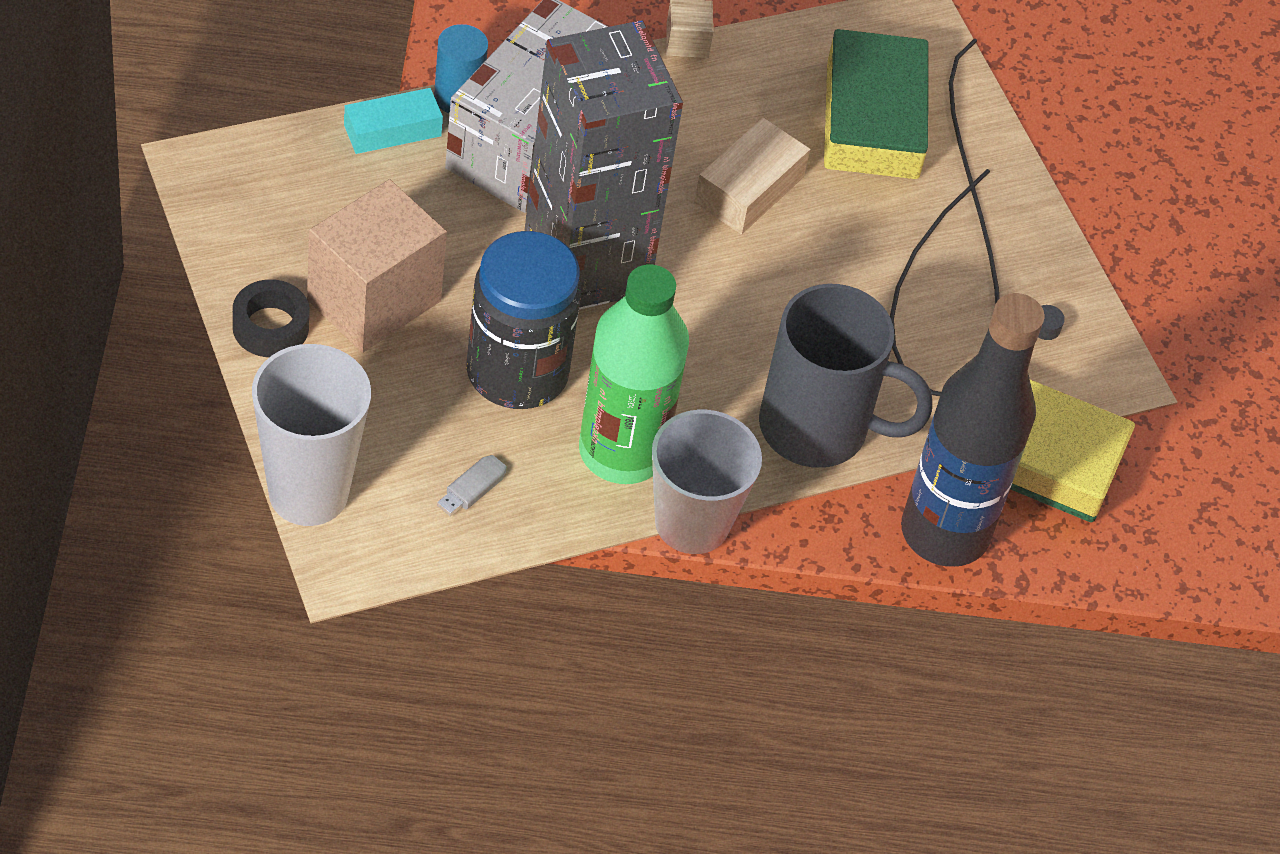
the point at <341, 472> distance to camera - 1.88 m
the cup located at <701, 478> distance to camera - 1.96 m
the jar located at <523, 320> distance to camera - 1.92 m
